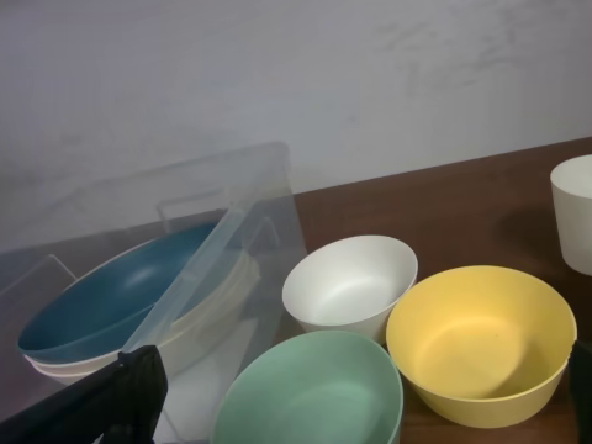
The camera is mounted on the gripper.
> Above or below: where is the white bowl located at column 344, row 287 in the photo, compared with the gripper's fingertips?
In the photo, the white bowl located at column 344, row 287 is above the gripper's fingertips.
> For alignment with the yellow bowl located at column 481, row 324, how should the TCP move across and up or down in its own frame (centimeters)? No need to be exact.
It's 10 centimeters right and 14 centimeters down in the gripper's frame.
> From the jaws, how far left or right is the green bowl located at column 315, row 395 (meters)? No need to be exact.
Just about 0.03 meters left.
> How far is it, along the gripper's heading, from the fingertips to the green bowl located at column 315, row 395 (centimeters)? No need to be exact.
Approximately 14 centimeters.
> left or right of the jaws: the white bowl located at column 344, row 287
Left for the white bowl located at column 344, row 287.
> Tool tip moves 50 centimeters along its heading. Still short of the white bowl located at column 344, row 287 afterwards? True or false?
False.
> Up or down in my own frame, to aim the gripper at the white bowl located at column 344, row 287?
In the gripper's frame, pointing straight at the white bowl located at column 344, row 287 requires the gripper to move down.
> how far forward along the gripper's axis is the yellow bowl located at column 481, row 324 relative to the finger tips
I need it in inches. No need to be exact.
The yellow bowl located at column 481, row 324: 7 inches.
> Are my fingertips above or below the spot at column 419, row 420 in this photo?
In the photo, the fingertips are above the spot at column 419, row 420.
